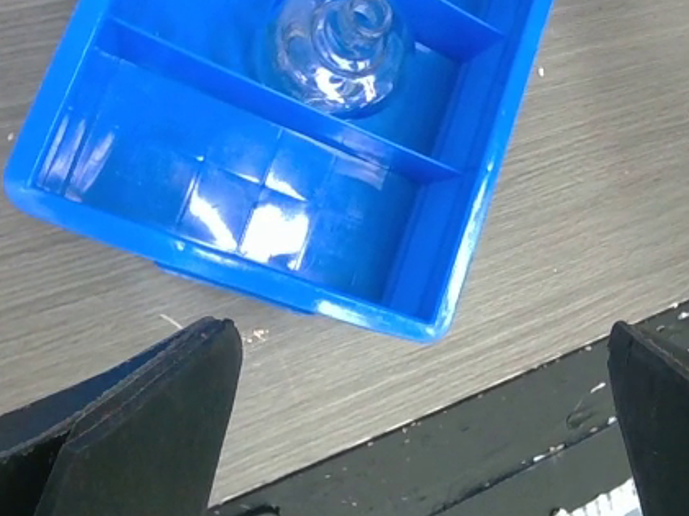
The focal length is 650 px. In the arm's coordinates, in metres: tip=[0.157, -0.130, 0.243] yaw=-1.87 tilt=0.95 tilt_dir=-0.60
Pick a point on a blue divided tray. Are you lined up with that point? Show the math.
Blue divided tray: at (153, 149)
Spot straight below the gripper: (295, 296)
Error right in the image ~ -0.061 m
Error up in the image ~ 0.074 m
Image right, in the arm's axes = (cos(yaw), sin(yaw)) = (cos(-1.87), sin(-1.87)) = (-0.295, -0.956)
Image up, in the arm's axes = (-sin(yaw), cos(yaw)) = (0.956, -0.295)
Move = error right * image right + error up * image up = -0.061 * (-0.295, -0.956) + 0.074 * (0.956, -0.295) = (0.089, 0.036) m
Target = tip + move = (0.157, -0.130) + (0.089, 0.036) = (0.246, -0.094) m
Length of the move = sqrt(0.089**2 + 0.036**2) = 0.096 m
Lined up (within 0.02 m)? 0.096 >= 0.02, so no
